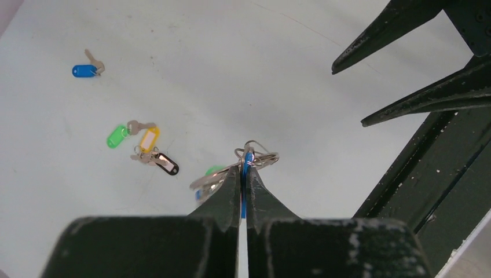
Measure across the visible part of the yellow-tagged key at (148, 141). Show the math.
Actual span: about 4.8 cm
Endpoints: (143, 152), (155, 126)
Span in pixels = sqrt((155 - 143)^2 + (152 - 126)^2) = 29 px
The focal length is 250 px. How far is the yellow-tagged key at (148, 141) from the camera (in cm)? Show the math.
Distance = focal length * actual span / span in pixels = 250 * 4.8 / 29 = 41.4 cm
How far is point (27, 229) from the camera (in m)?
0.454
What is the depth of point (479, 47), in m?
0.149
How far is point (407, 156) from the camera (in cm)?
38.5
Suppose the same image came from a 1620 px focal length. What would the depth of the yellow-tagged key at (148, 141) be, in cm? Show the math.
Distance = focal length * actual span / span in pixels = 1620 * 4.8 / 29 = 268.1 cm
